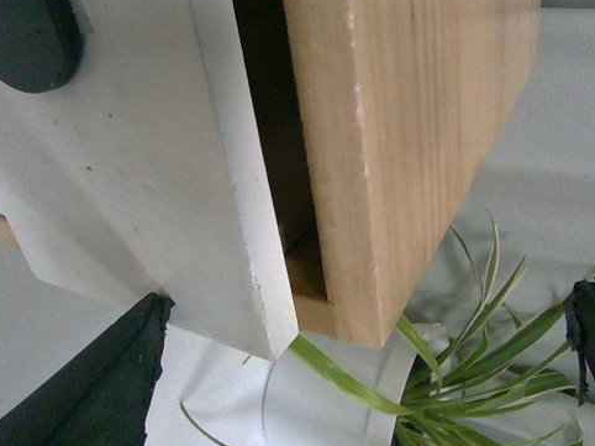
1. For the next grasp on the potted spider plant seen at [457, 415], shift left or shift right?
Right.
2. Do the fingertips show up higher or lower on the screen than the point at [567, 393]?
Higher.
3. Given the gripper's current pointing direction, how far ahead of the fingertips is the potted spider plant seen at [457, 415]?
185 millimeters.
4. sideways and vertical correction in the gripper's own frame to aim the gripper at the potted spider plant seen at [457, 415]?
118 millimeters to the right and 304 millimeters down.
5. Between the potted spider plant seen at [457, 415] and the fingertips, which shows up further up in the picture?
The fingertips.
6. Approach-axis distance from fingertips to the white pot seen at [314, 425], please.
174 millimeters.
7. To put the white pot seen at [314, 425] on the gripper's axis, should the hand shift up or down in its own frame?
Down.
